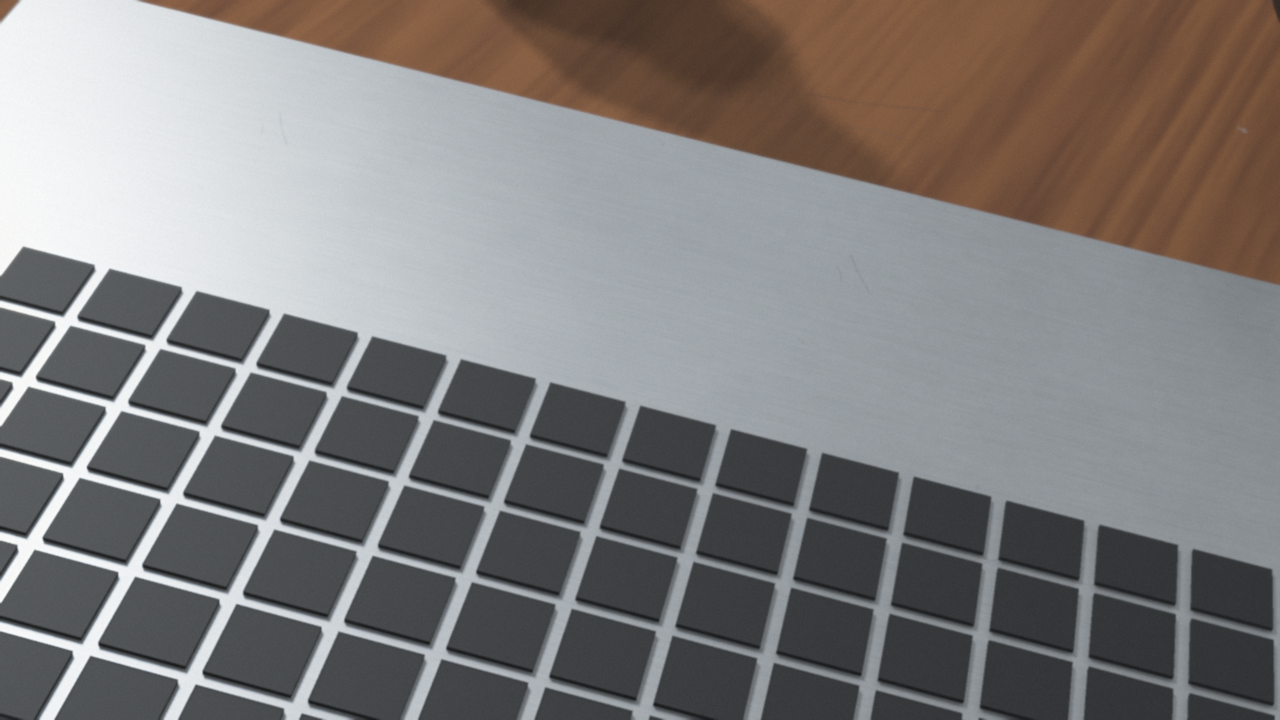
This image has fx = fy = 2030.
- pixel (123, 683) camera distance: 345 millimeters.
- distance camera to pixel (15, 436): 383 millimeters.
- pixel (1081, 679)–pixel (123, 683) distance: 172 millimeters.
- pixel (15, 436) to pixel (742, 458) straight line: 140 millimeters.
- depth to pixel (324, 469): 388 millimeters.
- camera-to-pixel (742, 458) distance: 406 millimeters.
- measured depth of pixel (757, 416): 417 millimeters.
